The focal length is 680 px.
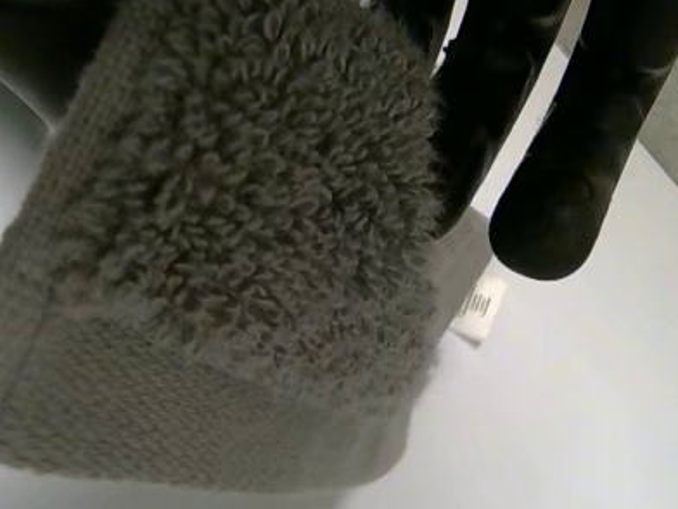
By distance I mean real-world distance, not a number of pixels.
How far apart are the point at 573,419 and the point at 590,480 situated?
32 mm

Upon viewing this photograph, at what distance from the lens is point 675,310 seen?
0.499m

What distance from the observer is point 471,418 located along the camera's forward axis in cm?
31.4

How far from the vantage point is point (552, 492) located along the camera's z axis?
0.315 meters

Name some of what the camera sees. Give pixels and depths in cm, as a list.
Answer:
- small white label (476, 310): 36.2 cm

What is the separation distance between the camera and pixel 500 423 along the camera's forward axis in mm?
323

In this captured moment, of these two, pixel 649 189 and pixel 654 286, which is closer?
pixel 654 286

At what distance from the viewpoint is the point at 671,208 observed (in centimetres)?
62.0

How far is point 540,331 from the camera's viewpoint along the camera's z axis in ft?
1.260

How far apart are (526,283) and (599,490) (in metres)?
0.124

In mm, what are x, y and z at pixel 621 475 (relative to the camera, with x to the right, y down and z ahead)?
(146, 114, 350)

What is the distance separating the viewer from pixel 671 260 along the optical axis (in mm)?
549

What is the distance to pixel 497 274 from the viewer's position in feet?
1.288

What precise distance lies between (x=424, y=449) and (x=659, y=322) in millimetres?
264

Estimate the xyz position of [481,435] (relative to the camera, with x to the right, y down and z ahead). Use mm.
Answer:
(65, 83, 312)

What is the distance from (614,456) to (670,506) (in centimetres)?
4.0
